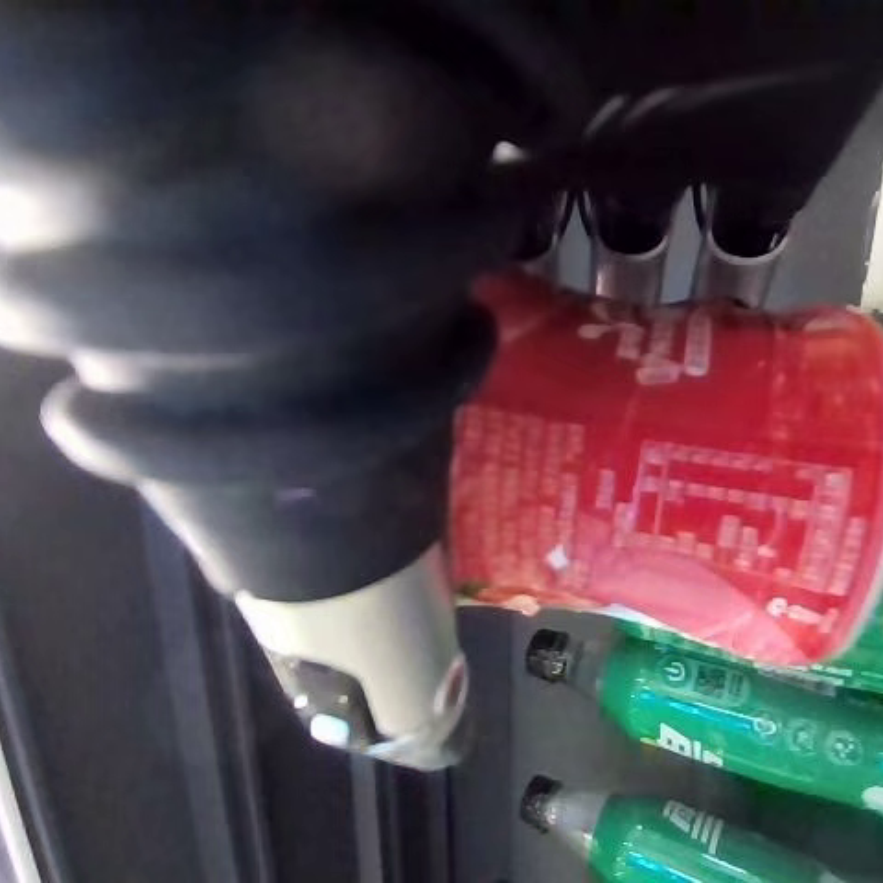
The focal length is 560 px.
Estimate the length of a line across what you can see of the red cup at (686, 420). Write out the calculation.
True size ≈ 5.6 cm
Opposite edges: (664, 626), (700, 303)
Size in pixels = √((700 - 664)² + (626 - 303)²) = 325 px
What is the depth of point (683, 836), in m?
0.325
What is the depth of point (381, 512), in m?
0.065
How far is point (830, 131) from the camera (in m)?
0.075
